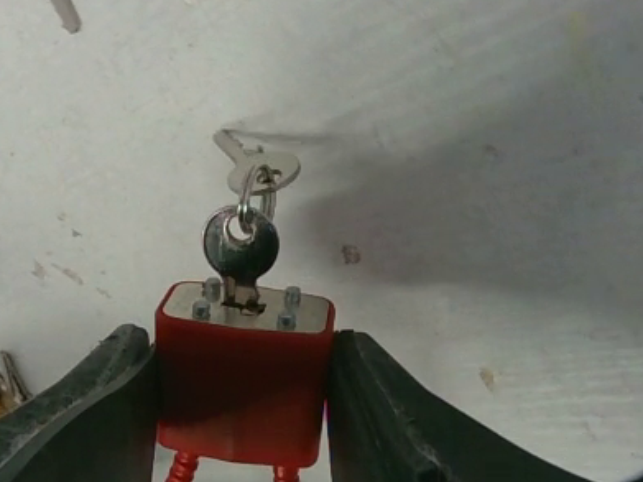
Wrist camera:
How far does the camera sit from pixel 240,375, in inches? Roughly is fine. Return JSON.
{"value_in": 5}
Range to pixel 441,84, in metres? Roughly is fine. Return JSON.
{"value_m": 0.13}
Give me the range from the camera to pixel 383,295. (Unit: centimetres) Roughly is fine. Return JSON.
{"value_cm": 17}
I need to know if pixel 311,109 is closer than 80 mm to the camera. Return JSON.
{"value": false}
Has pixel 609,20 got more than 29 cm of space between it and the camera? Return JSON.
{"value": false}
